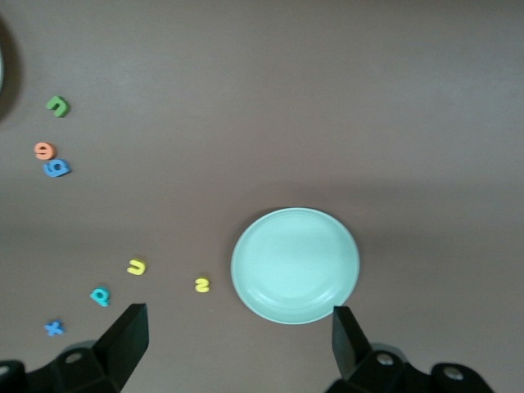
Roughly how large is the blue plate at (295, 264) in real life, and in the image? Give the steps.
Real span ~ 19.9 cm
Opposite edges: (232, 266), (359, 266)
Span in pixels = 359 - 232 = 127 px
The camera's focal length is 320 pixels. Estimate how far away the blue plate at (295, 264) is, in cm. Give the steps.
Depth = focal length * real span / span in pixels = 320 * 19.9 / 127 = 50.1 cm
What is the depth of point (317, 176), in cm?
48.6
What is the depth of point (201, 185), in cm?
49.0
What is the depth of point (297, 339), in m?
0.551
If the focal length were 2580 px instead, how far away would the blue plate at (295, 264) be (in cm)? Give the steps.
Depth = focal length * real span / span in pixels = 2580 * 19.9 / 127 = 404.3 cm
